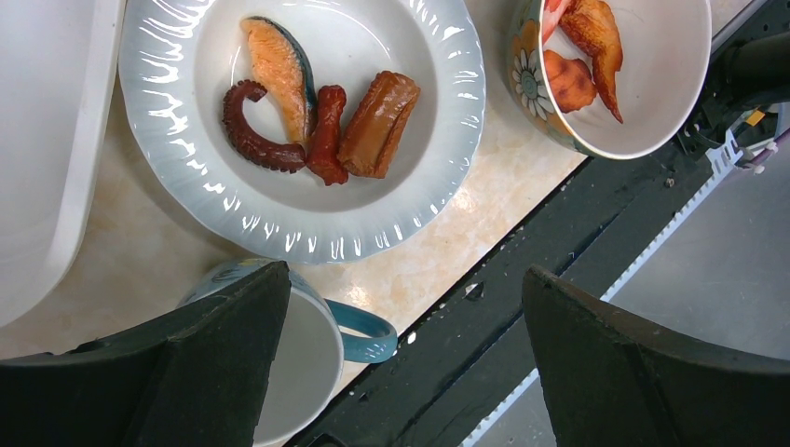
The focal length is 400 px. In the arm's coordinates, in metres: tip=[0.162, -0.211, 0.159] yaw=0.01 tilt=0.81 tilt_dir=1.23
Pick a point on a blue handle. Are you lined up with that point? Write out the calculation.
Blue handle: at (371, 349)
Spot straight below the gripper: (341, 234)
Offset right in the image ≈ 0.005 m
Offset up in the image ≈ -0.056 m
Image right, in the arm's axes = (cos(yaw), sin(yaw)) = (cos(0.01), sin(0.01)) = (1.000, 0.010)
Image up, in the arm's axes = (-sin(yaw), cos(yaw)) = (-0.010, 1.000)
Move = offset right × image right + offset up × image up = 0.005 × (1.000, 0.010) + (-0.056) × (-0.010, 1.000) = (0.006, -0.056) m
Target = tip + move = (0.162, -0.211) + (0.006, -0.056) = (0.168, -0.267) m
Distance to move = √(0.006² + (-0.056)²) = 0.056 m
Lined up (within 0.02 m)? 0.056 ≥ 0.02, so no
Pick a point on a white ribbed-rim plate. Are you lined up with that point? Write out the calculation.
White ribbed-rim plate: at (297, 221)
Spot straight below the gripper: (341, 234)
Offset right in the image ≈ -0.027 m
Offset up in the image ≈ 0.009 m
Image right, in the arm's axes = (cos(yaw), sin(yaw)) = (cos(0.01), sin(0.01)) = (1.000, 0.010)
Image up, in the arm's axes = (-sin(yaw), cos(yaw)) = (-0.010, 1.000)
Move = offset right × image right + offset up × image up = -0.027 × (1.000, 0.010) + 0.009 × (-0.010, 1.000) = (-0.027, 0.009) m
Target = tip + move = (0.162, -0.211) + (-0.027, 0.009) = (0.135, -0.202) m
Distance to move = √((-0.027)² + 0.009²) = 0.028 m
Lined up (within 0.02 m)? 0.028 ≥ 0.02, so no
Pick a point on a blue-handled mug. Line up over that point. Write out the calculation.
Blue-handled mug: at (314, 348)
Spot straight below the gripper: (341, 234)
Offset right in the image ≈ -0.025 m
Offset up in the image ≈ -0.048 m
Image right, in the arm's axes = (cos(yaw), sin(yaw)) = (cos(0.01), sin(0.01)) = (1.000, 0.010)
Image up, in the arm's axes = (-sin(yaw), cos(yaw)) = (-0.010, 1.000)
Move = offset right × image right + offset up × image up = -0.025 × (1.000, 0.010) + (-0.048) × (-0.010, 1.000) = (-0.025, -0.048) m
Target = tip + move = (0.162, -0.211) + (-0.025, -0.048) = (0.137, -0.259) m
Distance to move = √((-0.025)² + (-0.048)²) = 0.054 m
Lined up to begin with (within 0.02 m)? 0.054 ≥ 0.02, so no
